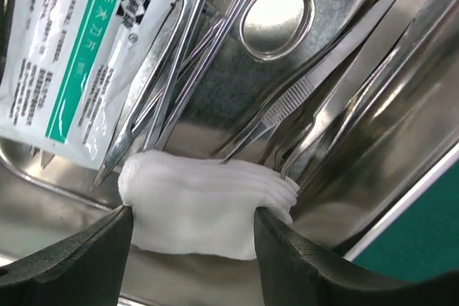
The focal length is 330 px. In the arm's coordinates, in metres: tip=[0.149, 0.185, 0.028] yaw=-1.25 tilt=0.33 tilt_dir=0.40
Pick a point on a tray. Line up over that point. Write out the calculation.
Tray: pixel (191, 285)
Spot straight below the gripper: (191, 217)
Gap right in the picture ≈ -0.001 m
Gap up in the picture ≈ -0.030 m
Picture right, in the arm's axes = (cos(yaw), sin(yaw)) = (cos(-1.25), sin(-1.25)) = (0.315, -0.949)
Picture up, in the arm's axes = (-sin(yaw), cos(yaw)) = (0.949, 0.315)
Move = gap right * picture right + gap up * picture up = -0.001 * (0.315, -0.949) + (-0.030) * (0.949, 0.315) = (-0.029, -0.009) m
Goal = tip + move = (0.149, 0.185) + (-0.029, -0.009) = (0.120, 0.176) m
Length of the move = sqrt((-0.029)^2 + (-0.009)^2) = 0.030 m
Lined up to begin with (within 0.02 m)? 0.030 >= 0.02, so no
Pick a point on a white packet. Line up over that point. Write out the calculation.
White packet: pixel (67, 60)
Spot straight below the gripper: (191, 217)
Gap right in the picture ≈ -0.046 m
Gap up in the picture ≈ 0.069 m
Picture right, in the arm's axes = (cos(yaw), sin(yaw)) = (cos(-1.25), sin(-1.25)) = (0.315, -0.949)
Picture up, in the arm's axes = (-sin(yaw), cos(yaw)) = (0.949, 0.315)
Move = gap right * picture right + gap up * picture up = -0.046 * (0.315, -0.949) + 0.069 * (0.949, 0.315) = (0.051, 0.065) m
Goal = tip + move = (0.149, 0.185) + (0.051, 0.065) = (0.200, 0.250) m
Length of the move = sqrt(0.051^2 + 0.065^2) = 0.083 m
Lined up to begin with (within 0.02 m)? 0.083 >= 0.02, so no
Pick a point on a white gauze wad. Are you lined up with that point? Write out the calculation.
White gauze wad: pixel (200, 198)
Spot straight below the gripper: (191, 217)
Gap right in the picture ≈ 0.004 m
Gap up in the picture ≈ 0.015 m
Picture right, in the arm's axes = (cos(yaw), sin(yaw)) = (cos(-1.25), sin(-1.25)) = (0.315, -0.949)
Picture up, in the arm's axes = (-sin(yaw), cos(yaw)) = (0.949, 0.315)
Move = gap right * picture right + gap up * picture up = 0.004 * (0.315, -0.949) + 0.015 * (0.949, 0.315) = (0.015, 0.001) m
Goal = tip + move = (0.149, 0.185) + (0.015, 0.001) = (0.164, 0.186) m
Length of the move = sqrt(0.015^2 + 0.001^2) = 0.015 m
Lined up (within 0.02 m)? 0.015 < 0.02, so yes
